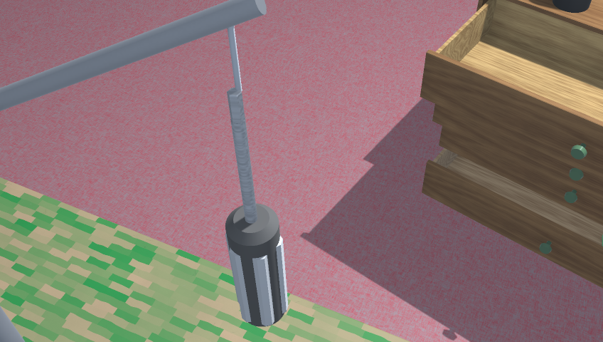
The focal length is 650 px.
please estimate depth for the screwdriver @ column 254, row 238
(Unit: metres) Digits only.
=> 0.21
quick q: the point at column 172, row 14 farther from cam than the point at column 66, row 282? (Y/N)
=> Y
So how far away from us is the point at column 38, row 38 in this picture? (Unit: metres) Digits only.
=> 2.50
